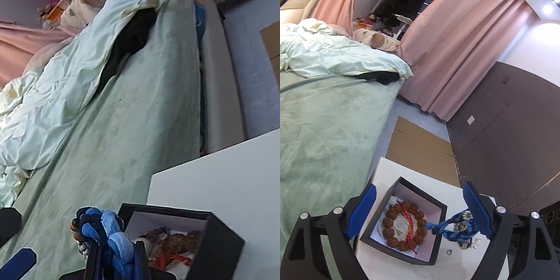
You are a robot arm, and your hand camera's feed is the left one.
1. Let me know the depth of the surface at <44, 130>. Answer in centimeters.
75.3 centimeters, roughly.
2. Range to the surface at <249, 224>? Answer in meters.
Approximately 0.222 meters.
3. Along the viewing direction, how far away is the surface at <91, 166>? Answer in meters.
Roughly 0.518 meters from the viewpoint.
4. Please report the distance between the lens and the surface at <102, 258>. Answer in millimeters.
Its depth is about 110 millimeters.
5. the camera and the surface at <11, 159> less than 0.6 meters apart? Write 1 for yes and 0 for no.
0
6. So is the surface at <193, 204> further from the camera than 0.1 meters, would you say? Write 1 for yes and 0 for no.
1
